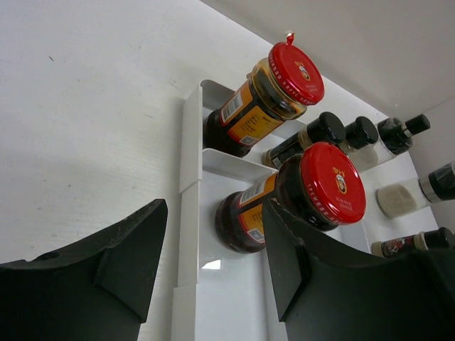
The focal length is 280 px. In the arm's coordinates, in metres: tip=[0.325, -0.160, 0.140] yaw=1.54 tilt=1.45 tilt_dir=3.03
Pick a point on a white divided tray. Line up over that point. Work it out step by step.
White divided tray: at (223, 295)
Going straight down, the gripper lands at: (135, 256)
Error right in the picture ~ 0.090 m
Error up in the picture ~ -0.025 m
Picture right, in the arm's axes = (cos(yaw), sin(yaw)) = (cos(1.54), sin(1.54)) = (0.031, 1.000)
Picture up, in the arm's axes = (-sin(yaw), cos(yaw)) = (-1.000, 0.031)
Move = error right * picture right + error up * picture up = 0.090 * (0.031, 1.000) + (-0.025) * (-1.000, 0.031) = (0.028, 0.089) m
New position = tip + move = (0.325, -0.160) + (0.028, 0.089) = (0.353, -0.071) m
Length of the move = sqrt(0.028**2 + 0.089**2) = 0.093 m
Already lined up (within 0.02 m)? 0.093 >= 0.02, so no
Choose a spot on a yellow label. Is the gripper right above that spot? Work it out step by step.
Yellow label: at (257, 124)
Going straight down, the gripper lands at: (135, 256)
Error right in the picture ~ 0.075 m
Error up in the picture ~ 0.123 m
Picture right, in the arm's axes = (cos(yaw), sin(yaw)) = (cos(1.54), sin(1.54)) = (0.031, 1.000)
Picture up, in the arm's axes = (-sin(yaw), cos(yaw)) = (-1.000, 0.031)
Move = error right * picture right + error up * picture up = 0.075 * (0.031, 1.000) + 0.123 * (-1.000, 0.031) = (-0.121, 0.079) m
New position = tip + move = (0.325, -0.160) + (-0.121, 0.079) = (0.204, -0.081) m
Length of the move = sqrt((-0.121)**2 + 0.079**2) = 0.145 m
Lined up (within 0.02 m)? 0.145 >= 0.02, so no
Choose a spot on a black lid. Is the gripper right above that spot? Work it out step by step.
Black lid: at (325, 128)
Going straight down, the gripper lands at: (135, 256)
Error right in the picture ~ 0.152 m
Error up in the picture ~ 0.136 m
Picture right, in the arm's axes = (cos(yaw), sin(yaw)) = (cos(1.54), sin(1.54)) = (0.031, 1.000)
Picture up, in the arm's axes = (-sin(yaw), cos(yaw)) = (-1.000, 0.031)
Move = error right * picture right + error up * picture up = 0.152 * (0.031, 1.000) + 0.136 * (-1.000, 0.031) = (-0.131, 0.156) m
New position = tip + move = (0.325, -0.160) + (-0.131, 0.156) = (0.194, -0.004) m
Length of the move = sqrt((-0.131)**2 + 0.156**2) = 0.204 m
Lined up (within 0.02 m)? 0.204 >= 0.02, so no
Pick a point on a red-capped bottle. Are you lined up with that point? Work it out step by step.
Red-capped bottle: at (318, 185)
Going straight down, the gripper lands at: (135, 256)
Error right in the picture ~ 0.076 m
Error up in the picture ~ 0.029 m
Picture right, in the arm's axes = (cos(yaw), sin(yaw)) = (cos(1.54), sin(1.54)) = (0.031, 1.000)
Picture up, in the arm's axes = (-sin(yaw), cos(yaw)) = (-1.000, 0.031)
Move = error right * picture right + error up * picture up = 0.076 * (0.031, 1.000) + 0.029 * (-1.000, 0.031) = (-0.027, 0.077) m
New position = tip + move = (0.325, -0.160) + (-0.027, 0.077) = (0.298, -0.083) m
Length of the move = sqrt((-0.027)**2 + 0.077**2) = 0.082 m
Lined up (within 0.02 m)? 0.082 >= 0.02, so no
